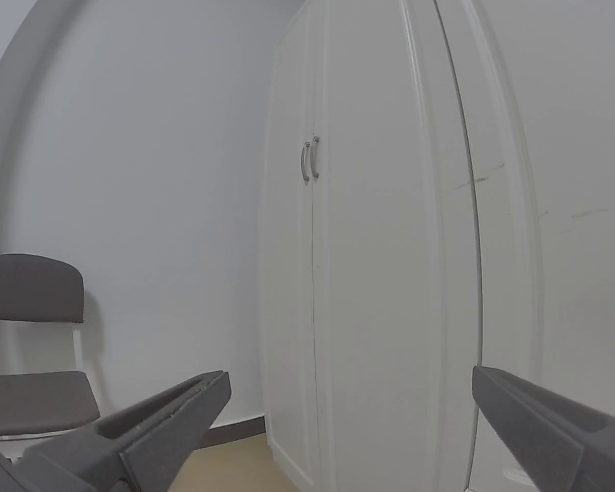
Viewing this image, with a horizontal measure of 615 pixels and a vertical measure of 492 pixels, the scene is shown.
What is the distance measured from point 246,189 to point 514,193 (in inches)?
43.31

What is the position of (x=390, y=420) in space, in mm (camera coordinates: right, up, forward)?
(135, -307, 394)

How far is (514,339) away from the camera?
0.772ft

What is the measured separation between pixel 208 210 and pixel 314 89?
2.198ft

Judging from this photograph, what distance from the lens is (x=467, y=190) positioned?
0.977ft

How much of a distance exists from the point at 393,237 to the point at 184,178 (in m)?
0.96

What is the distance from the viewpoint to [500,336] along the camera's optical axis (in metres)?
0.25

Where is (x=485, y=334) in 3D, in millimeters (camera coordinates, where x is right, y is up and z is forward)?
(215, -111, 268)

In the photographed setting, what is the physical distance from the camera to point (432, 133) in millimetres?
346

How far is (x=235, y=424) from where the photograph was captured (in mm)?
1059

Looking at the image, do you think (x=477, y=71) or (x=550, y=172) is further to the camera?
(x=477, y=71)

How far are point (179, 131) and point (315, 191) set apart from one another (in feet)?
2.60

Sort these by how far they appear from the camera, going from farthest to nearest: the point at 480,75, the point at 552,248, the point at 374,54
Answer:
the point at 374,54 > the point at 480,75 > the point at 552,248

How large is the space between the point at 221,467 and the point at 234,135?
1.42 m

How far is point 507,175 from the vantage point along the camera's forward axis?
24.9cm

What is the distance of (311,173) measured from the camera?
653 millimetres

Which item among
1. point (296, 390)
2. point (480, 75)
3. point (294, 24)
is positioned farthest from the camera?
point (294, 24)

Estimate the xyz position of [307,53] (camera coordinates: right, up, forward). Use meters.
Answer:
(-0.017, 0.619, 0.739)

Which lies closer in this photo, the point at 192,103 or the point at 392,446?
the point at 392,446

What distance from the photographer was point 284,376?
0.76 m

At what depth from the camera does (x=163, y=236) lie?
1.00m

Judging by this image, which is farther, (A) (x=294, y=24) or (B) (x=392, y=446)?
(A) (x=294, y=24)

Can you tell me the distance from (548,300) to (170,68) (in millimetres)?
1491
